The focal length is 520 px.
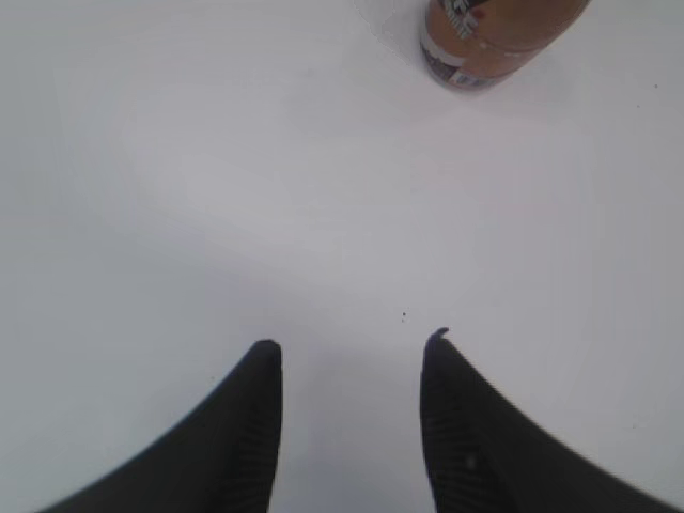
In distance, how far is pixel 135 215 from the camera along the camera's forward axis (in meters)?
0.264

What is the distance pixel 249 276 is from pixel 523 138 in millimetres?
166

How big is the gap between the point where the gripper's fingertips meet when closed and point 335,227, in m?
0.160

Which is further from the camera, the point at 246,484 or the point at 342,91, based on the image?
the point at 342,91

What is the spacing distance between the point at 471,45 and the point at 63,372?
0.245 metres

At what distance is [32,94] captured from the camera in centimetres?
26.1

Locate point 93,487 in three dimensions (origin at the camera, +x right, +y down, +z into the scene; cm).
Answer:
(-3.1, 3.1, 6.6)

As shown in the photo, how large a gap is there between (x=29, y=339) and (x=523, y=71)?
28.9 cm

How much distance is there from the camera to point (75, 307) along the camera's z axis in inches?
10.18

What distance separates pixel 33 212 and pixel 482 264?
0.229m

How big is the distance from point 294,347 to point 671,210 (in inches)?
8.80

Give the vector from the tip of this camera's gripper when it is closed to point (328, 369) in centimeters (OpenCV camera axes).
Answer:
(-0.9, 3.5, 15.1)

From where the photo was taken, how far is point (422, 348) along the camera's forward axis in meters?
0.278

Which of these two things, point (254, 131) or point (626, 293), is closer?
point (254, 131)

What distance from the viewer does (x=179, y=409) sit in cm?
26.2

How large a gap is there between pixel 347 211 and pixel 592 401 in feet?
0.553

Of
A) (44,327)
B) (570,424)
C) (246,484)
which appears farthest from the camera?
(570,424)

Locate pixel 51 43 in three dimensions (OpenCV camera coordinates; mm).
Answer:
(-144, -97, 263)

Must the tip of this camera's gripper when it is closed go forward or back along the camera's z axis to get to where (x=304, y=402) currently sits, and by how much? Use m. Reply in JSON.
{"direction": "forward", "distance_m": 0.149}

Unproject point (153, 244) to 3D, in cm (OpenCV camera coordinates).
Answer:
(-9.5, 0.3, 26.4)

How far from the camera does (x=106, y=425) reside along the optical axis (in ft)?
0.845

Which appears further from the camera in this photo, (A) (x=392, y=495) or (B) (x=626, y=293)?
(B) (x=626, y=293)

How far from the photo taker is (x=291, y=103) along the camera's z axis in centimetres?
27.5

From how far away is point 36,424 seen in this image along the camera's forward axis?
0.254 m

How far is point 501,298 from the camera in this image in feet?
0.933

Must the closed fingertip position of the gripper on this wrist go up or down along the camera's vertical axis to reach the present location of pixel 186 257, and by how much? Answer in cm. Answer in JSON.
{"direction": "up", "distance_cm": 2.3}

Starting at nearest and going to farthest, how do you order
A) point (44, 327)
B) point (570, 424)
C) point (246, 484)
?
1. point (246, 484)
2. point (44, 327)
3. point (570, 424)
